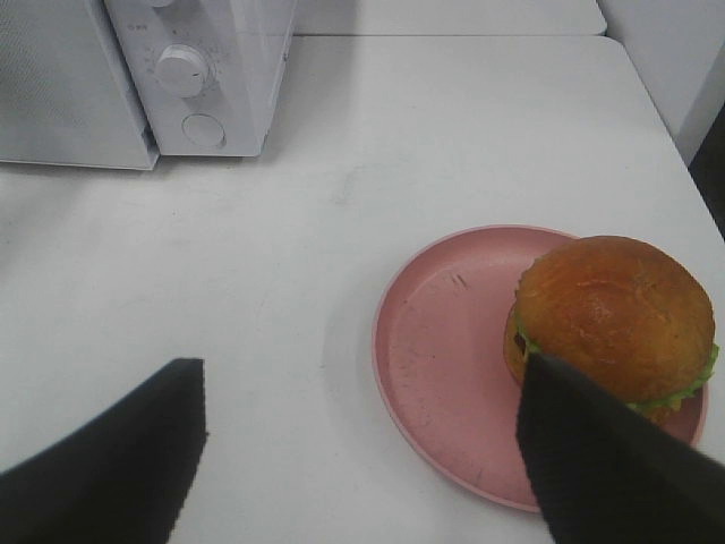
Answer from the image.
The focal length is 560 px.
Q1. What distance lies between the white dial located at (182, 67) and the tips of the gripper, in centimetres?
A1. Roughly 38.3 centimetres

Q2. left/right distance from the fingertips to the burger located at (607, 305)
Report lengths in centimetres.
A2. Right 12.7 centimetres

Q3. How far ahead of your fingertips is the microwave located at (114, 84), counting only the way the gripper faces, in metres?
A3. Roughly 0.388 metres

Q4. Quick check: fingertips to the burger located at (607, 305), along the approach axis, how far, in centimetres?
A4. Roughly 15.5 centimetres

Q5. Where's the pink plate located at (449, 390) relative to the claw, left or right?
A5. Right

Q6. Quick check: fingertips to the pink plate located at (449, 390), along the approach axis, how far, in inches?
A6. Roughly 8.5 inches

